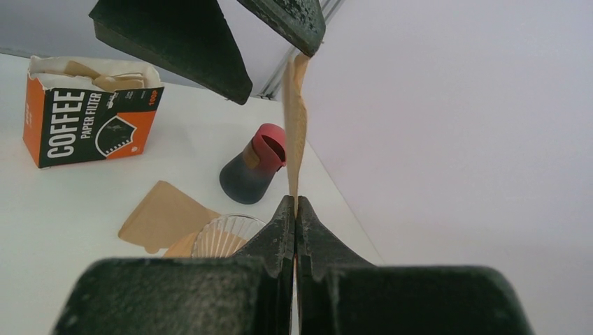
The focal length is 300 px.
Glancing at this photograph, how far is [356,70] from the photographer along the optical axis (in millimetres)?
722

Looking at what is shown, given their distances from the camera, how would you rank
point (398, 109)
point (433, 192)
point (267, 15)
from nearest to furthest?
point (267, 15) → point (433, 192) → point (398, 109)

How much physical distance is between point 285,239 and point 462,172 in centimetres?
57.9

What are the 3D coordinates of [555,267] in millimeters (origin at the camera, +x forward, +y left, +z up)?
(487, -419, -164)

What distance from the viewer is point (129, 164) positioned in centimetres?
45.4

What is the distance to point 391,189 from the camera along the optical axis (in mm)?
675

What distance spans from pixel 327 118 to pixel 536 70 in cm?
43.3

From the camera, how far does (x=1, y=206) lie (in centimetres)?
32.6

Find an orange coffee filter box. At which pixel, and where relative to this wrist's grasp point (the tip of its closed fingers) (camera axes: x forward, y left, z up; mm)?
(87, 118), offset (211, 254, 76)

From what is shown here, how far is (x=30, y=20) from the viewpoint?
1.624ft

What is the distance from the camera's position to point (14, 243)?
313mm

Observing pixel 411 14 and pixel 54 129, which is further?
pixel 411 14

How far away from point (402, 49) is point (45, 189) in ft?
2.175

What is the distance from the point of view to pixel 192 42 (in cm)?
15.3

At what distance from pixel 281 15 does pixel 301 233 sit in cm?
7.1

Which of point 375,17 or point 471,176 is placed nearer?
point 471,176

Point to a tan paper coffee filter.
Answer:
[295,125]

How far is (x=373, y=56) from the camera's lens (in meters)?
0.692

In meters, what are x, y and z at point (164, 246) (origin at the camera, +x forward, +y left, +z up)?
(0.408, 0.182, -0.107)
